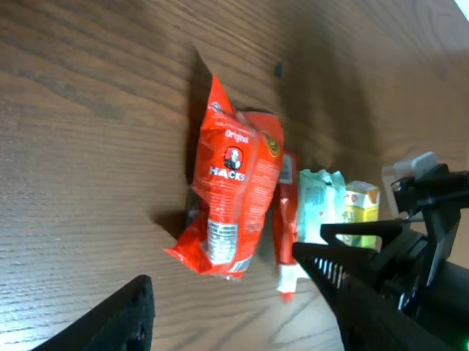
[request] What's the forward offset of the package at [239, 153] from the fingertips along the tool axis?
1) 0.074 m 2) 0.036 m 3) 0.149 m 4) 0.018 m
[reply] 3) 0.149 m
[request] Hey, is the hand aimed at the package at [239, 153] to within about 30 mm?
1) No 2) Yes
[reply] 2) Yes
